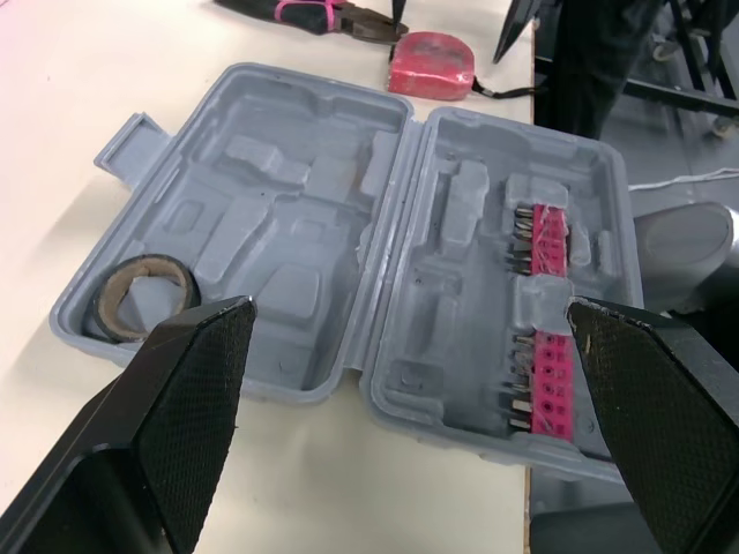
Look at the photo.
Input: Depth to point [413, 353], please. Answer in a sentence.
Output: The distance from the camera to point [413, 353] is 20.0 cm.
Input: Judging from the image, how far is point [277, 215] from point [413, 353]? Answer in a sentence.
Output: From point [277, 215] to point [413, 353] it is 10.1 cm.
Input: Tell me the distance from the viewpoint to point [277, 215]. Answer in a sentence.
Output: The z-distance from the camera to point [277, 215] is 23.7 cm.
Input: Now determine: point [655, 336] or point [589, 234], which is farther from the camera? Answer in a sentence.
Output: Of point [655, 336] and point [589, 234], the more remote from the camera is point [589, 234].
